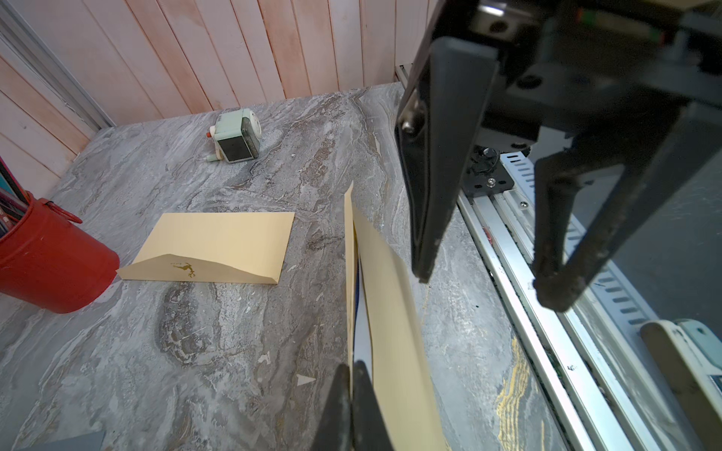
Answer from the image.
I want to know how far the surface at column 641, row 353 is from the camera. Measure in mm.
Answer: I'd say 234 millimetres.
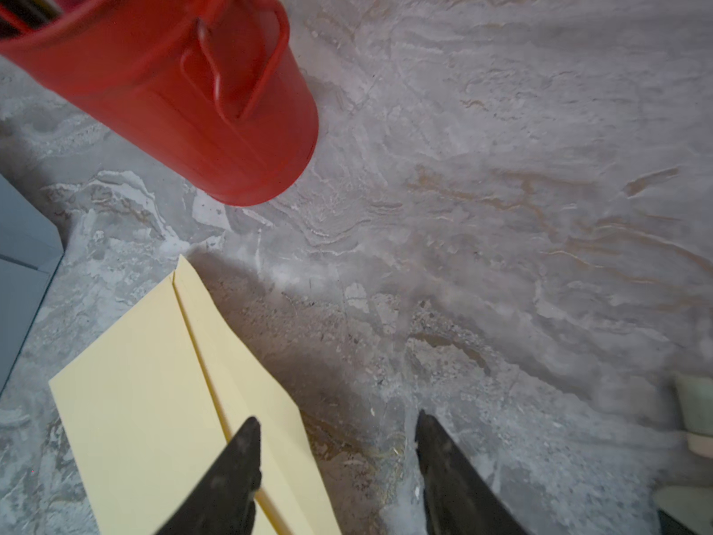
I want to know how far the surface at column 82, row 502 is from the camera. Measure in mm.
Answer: I'd say 174 millimetres.
